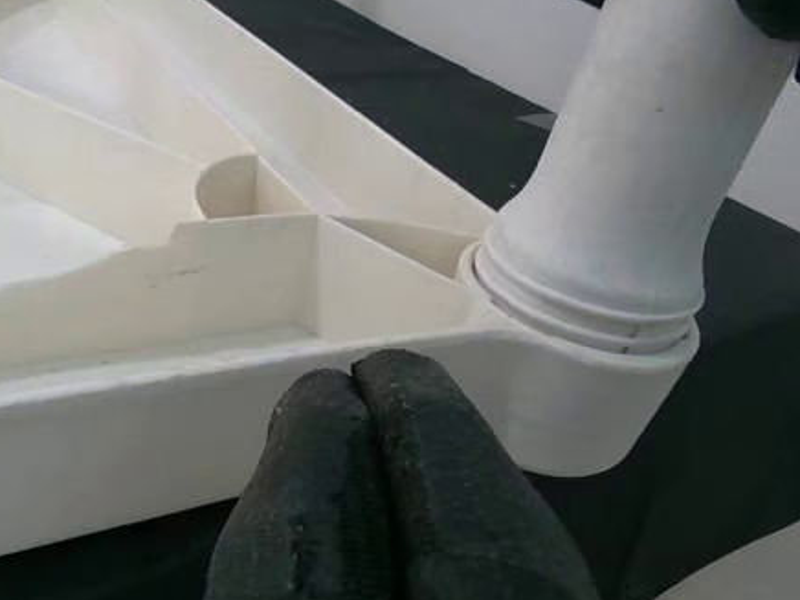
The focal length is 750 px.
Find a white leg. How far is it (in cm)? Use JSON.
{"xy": [589, 257], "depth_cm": 14.7}
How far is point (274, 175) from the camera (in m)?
0.199
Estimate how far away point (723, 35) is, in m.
0.122
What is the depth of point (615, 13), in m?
0.133
